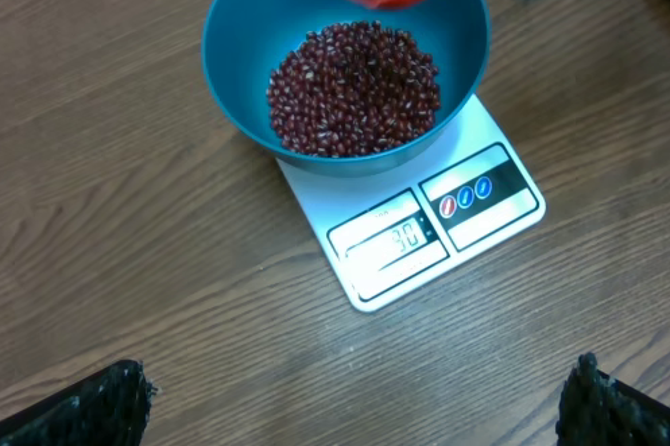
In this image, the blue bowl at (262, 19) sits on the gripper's left.
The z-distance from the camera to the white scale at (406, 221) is 30.3 cm.
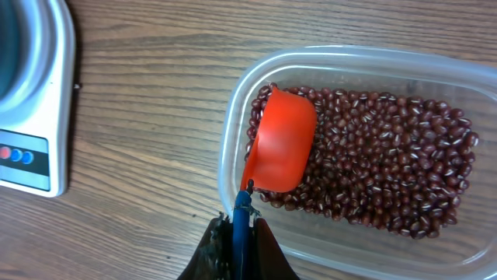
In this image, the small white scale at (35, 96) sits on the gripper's left.
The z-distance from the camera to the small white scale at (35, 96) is 23.6 cm.
